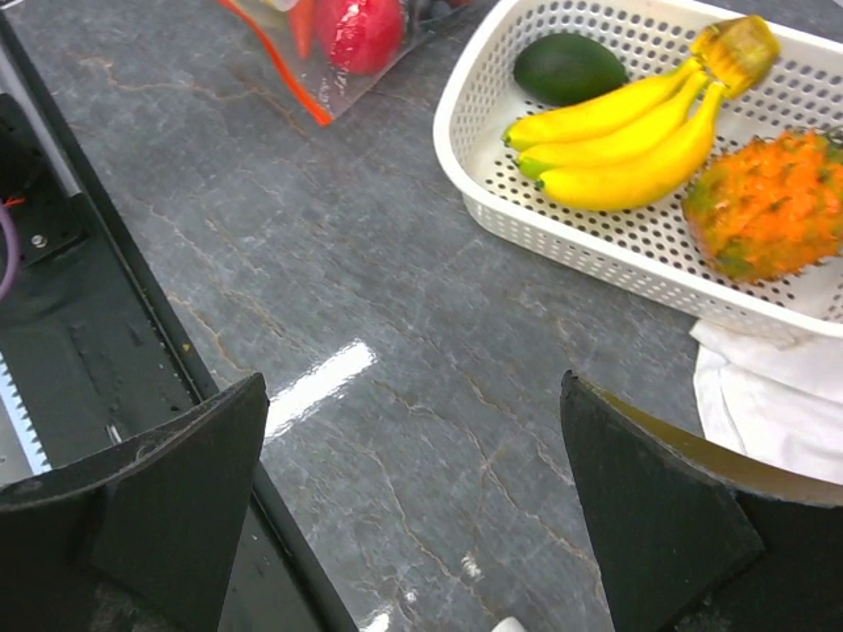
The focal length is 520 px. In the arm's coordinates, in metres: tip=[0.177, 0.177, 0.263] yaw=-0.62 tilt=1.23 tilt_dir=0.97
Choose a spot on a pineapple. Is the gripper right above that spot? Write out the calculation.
Pineapple: pixel (761, 210)
Spot straight below the gripper: (429, 465)
Gap right in the image ≈ 0.225 m
Gap up in the image ≈ 0.153 m
Image right, in the arm's axes = (cos(yaw), sin(yaw)) = (cos(-0.62), sin(-0.62)) = (0.814, -0.581)
Image up, in the arm's axes = (-sin(yaw), cos(yaw)) = (0.581, 0.814)
Move = gap right × image right + gap up × image up = 0.225 × (0.814, -0.581) + 0.153 × (0.581, 0.814) = (0.272, -0.006) m
New position = tip + move = (0.177, 0.177) + (0.272, -0.006) = (0.449, 0.171) m
Distance to move = √(0.272² + (-0.006)²) = 0.272 m
Lined up (within 0.02 m)? 0.272 ≥ 0.02, so no
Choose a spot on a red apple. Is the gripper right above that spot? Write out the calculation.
Red apple: pixel (358, 32)
Spot straight below the gripper: (429, 465)
Gap right in the image ≈ -0.055 m
Gap up in the image ≈ 0.356 m
Image right, in the arm's axes = (cos(yaw), sin(yaw)) = (cos(-0.62), sin(-0.62)) = (0.814, -0.581)
Image up, in the arm's axes = (-sin(yaw), cos(yaw)) = (0.581, 0.814)
Move = gap right × image right + gap up × image up = -0.055 × (0.814, -0.581) + 0.356 × (0.581, 0.814) = (0.162, 0.322) m
New position = tip + move = (0.177, 0.177) + (0.162, 0.322) = (0.339, 0.499) m
Distance to move = √(0.162² + 0.322²) = 0.360 m
Lined up (within 0.02 m)? 0.360 ≥ 0.02, so no
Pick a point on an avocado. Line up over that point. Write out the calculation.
Avocado: pixel (563, 69)
Spot straight below the gripper: (429, 465)
Gap right in the image ≈ 0.119 m
Gap up in the image ≈ 0.320 m
Image right, in the arm's axes = (cos(yaw), sin(yaw)) = (cos(-0.62), sin(-0.62)) = (0.814, -0.581)
Image up, in the arm's axes = (-sin(yaw), cos(yaw)) = (0.581, 0.814)
Move = gap right × image right + gap up × image up = 0.119 × (0.814, -0.581) + 0.320 × (0.581, 0.814) = (0.283, 0.191) m
New position = tip + move = (0.177, 0.177) + (0.283, 0.191) = (0.460, 0.368) m
Distance to move = √(0.283² + 0.191²) = 0.341 m
Lined up already (within 0.02 m)? 0.341 ≥ 0.02, so no
